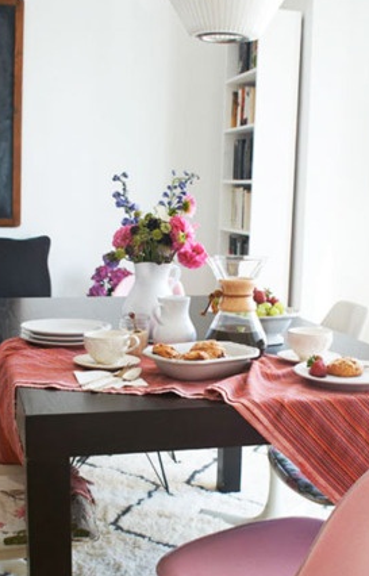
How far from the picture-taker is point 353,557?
54.0 inches

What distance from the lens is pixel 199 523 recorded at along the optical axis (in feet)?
9.80

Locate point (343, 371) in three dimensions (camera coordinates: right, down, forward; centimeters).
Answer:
(34, 17, 182)

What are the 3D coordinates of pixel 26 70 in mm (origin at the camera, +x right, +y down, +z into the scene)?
(-969, -1326, 5437)

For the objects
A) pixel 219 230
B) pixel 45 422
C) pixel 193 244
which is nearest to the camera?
pixel 45 422

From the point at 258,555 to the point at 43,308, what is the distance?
146cm

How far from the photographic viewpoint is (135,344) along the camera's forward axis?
2.03 m

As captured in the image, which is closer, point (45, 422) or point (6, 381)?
point (45, 422)

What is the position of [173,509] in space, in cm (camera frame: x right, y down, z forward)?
(-4, 81, 313)

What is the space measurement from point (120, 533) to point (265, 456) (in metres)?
1.12

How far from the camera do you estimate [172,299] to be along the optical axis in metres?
2.18

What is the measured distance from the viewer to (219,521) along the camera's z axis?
3.01m

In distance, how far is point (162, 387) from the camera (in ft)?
5.69

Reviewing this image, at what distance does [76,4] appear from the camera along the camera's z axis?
214 inches

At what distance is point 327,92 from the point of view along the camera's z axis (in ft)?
15.7

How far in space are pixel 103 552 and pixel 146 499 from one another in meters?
0.50

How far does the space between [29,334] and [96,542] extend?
895mm

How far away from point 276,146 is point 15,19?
182 cm

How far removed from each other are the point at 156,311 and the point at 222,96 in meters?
3.77

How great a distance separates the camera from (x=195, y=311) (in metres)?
3.02

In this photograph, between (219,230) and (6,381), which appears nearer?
(6,381)

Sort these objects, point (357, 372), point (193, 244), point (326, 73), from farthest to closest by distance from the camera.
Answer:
point (326, 73) → point (193, 244) → point (357, 372)

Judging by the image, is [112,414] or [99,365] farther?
[99,365]
